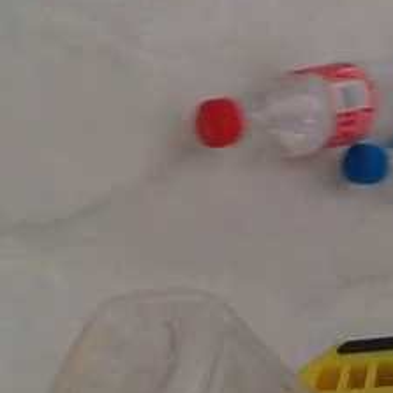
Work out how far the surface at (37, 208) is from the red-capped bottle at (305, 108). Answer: 18.1 cm
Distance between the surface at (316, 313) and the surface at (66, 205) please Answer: 18.9 cm
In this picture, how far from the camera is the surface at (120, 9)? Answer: 45.7 cm
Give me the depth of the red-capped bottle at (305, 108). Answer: 44.7 cm
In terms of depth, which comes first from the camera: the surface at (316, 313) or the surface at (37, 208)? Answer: The surface at (37, 208)
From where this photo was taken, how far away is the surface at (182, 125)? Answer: 45.6 cm
